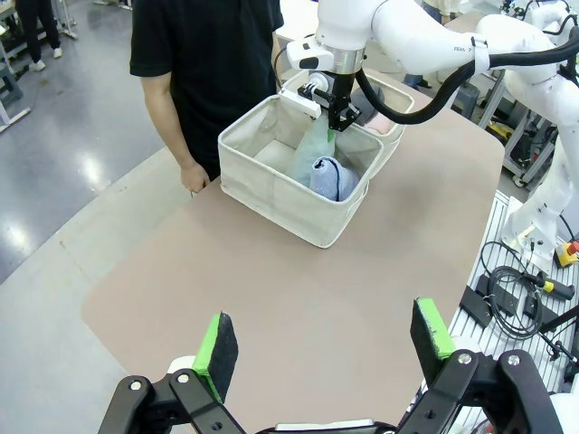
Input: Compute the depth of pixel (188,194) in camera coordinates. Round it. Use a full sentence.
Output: The depth of pixel (188,194) is 1.8 m.
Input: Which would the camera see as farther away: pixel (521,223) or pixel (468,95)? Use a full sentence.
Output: Looking at pixel (521,223) and pixel (468,95), the one further back is pixel (468,95).
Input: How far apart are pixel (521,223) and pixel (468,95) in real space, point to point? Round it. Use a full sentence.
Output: The direct distance between pixel (521,223) and pixel (468,95) works out to 1.8 m.
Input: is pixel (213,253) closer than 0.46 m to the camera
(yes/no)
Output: No.
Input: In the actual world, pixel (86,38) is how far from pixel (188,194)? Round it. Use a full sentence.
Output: The 3D distance between pixel (86,38) and pixel (188,194) comes to 3.0 m.
